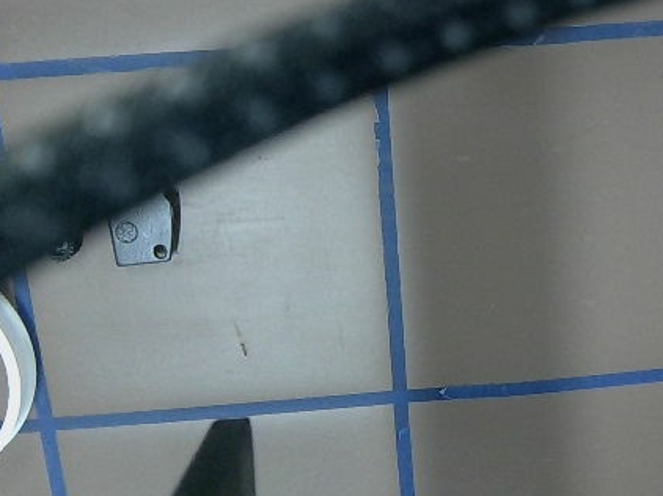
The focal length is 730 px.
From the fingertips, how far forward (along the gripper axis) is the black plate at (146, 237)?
29.9 cm
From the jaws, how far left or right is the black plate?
Left 18.4 cm
